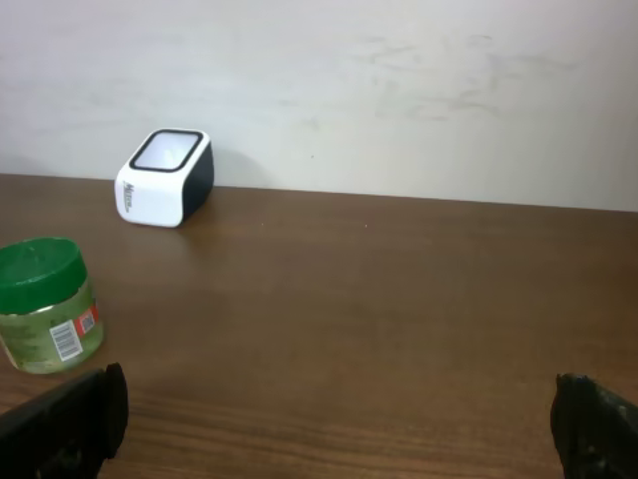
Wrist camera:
If the green lid must leave the photo by the nearest side, which way does it travel, left or right?
Answer: Left
If the green lid were pushed directly away from the centre of the photo, which way would it move in the image, right or left?
Answer: Left
In a vertically flipped version of this photo, is the printed barcode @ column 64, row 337 on the left or right?
Answer: Left
